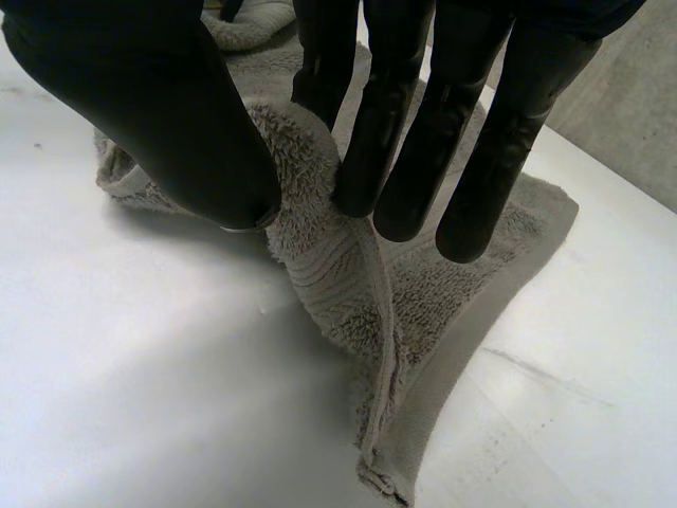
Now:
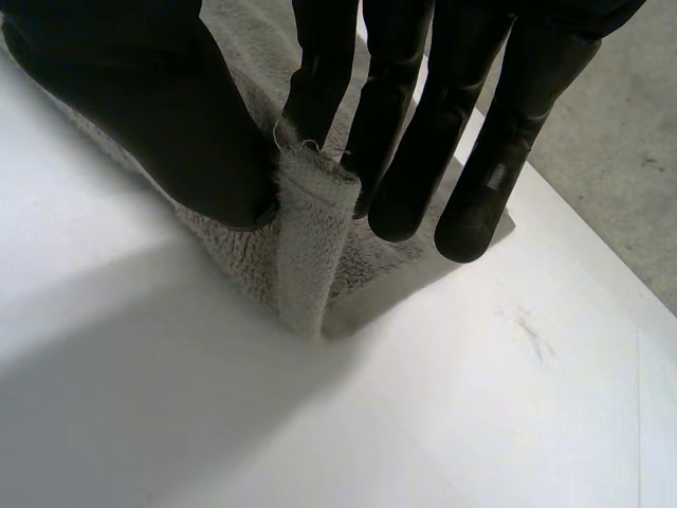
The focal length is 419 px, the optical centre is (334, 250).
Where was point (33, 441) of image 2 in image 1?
out of view
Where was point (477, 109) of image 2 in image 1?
[671, 211]
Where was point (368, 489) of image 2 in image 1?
out of view
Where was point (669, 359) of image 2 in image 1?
out of view
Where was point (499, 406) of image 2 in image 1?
out of view
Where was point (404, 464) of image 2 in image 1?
out of view
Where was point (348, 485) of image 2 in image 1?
out of view
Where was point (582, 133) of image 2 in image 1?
out of view
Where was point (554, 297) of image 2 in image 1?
out of view
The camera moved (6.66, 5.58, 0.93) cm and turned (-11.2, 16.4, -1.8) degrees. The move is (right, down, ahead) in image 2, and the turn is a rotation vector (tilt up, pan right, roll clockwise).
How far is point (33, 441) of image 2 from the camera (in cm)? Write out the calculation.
Match in image 1: out of view, so can't triangulate
Estimated depth ≈ 11.4 cm
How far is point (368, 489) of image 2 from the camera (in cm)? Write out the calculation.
Match in image 1: out of view, so can't triangulate
Estimated depth ≈ 15.7 cm
